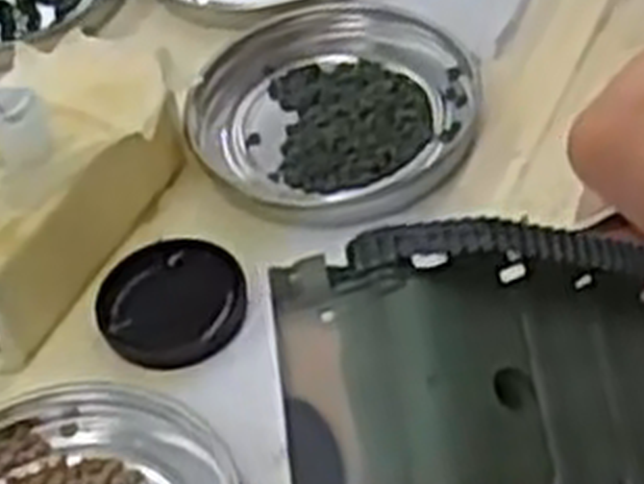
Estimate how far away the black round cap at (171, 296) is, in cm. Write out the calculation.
Endpoints: (94, 304), (247, 304)
Actual size ≈ 3.7 cm
Size in pixels = 247 - 94 = 153 px
Focal length ≈ 1430 px
Depth = focal length · actual size / size in pixels = 1430 · 3.7 / 153 = 34.6 cm
